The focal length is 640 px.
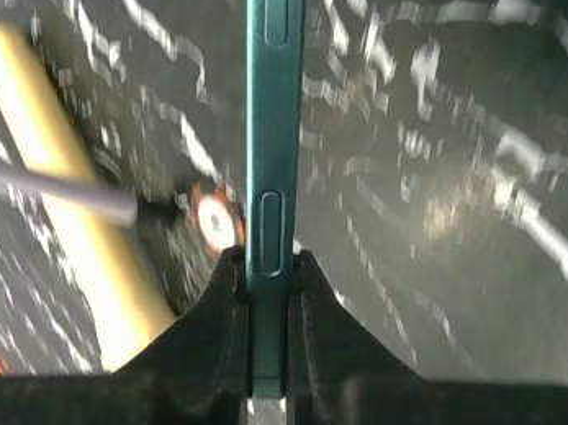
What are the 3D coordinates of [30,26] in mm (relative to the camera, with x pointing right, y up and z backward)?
(-152, 111, -377)

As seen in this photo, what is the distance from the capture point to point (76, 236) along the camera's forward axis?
0.36 meters

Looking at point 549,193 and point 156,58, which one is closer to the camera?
point 549,193

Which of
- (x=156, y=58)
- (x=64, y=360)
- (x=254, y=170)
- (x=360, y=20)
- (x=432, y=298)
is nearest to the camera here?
(x=254, y=170)

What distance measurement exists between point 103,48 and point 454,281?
0.700ft

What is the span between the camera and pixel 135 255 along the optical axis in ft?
1.23

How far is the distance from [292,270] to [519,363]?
0.454ft

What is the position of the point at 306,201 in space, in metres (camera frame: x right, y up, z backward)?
(0.009, 0.005, -0.264)

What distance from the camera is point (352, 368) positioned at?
3.31 inches

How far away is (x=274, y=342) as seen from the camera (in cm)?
11.9

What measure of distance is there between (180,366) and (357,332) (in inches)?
1.10

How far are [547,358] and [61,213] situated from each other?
0.27 meters

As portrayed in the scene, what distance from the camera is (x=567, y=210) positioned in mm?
186

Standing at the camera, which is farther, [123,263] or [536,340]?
[123,263]

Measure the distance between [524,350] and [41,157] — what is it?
10.88 inches

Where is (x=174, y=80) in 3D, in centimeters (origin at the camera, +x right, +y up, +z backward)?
(-5.1, 6.1, -29.6)

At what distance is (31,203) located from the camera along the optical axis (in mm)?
486

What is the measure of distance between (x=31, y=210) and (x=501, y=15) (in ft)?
1.34

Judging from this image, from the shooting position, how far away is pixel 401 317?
25.3cm

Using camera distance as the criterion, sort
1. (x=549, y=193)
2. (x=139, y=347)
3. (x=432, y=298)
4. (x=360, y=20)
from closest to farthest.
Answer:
(x=549, y=193) → (x=360, y=20) → (x=432, y=298) → (x=139, y=347)

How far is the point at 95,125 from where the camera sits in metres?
0.37

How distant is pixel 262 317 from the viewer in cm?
11.7

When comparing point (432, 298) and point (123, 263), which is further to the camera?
point (123, 263)
